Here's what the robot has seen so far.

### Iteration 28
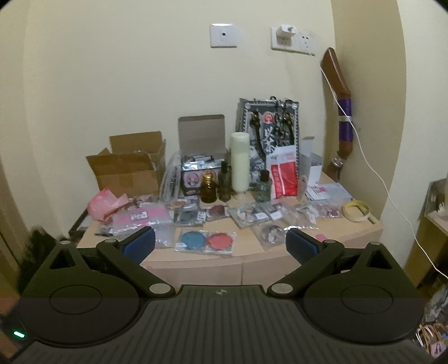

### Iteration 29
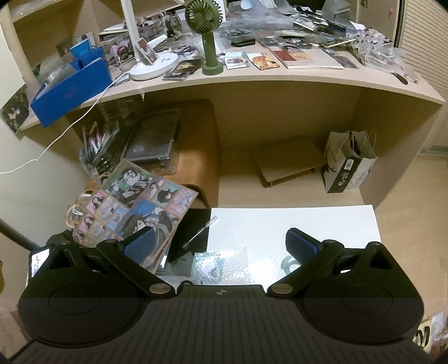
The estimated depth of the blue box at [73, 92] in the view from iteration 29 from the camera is 18 in.
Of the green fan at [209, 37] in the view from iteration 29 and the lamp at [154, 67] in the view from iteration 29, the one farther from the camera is the lamp.
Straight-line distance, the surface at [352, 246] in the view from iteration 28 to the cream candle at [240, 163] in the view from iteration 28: 14 in.
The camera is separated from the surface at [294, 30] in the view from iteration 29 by 22 in.
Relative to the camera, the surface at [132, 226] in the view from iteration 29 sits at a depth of 19 in.
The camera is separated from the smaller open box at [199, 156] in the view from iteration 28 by 28 in.
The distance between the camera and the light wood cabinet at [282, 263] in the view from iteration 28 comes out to 16 in.
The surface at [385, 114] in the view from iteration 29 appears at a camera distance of 27 in.
